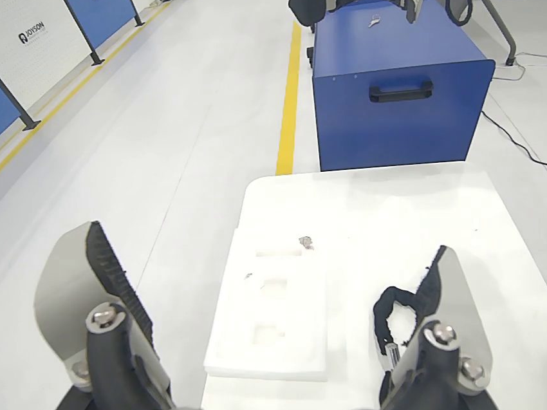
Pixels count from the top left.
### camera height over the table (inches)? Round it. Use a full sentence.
The camera is 21 inches above the table.

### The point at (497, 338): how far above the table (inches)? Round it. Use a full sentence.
Measured up from the table, the point at (497, 338) is at 0 inches.

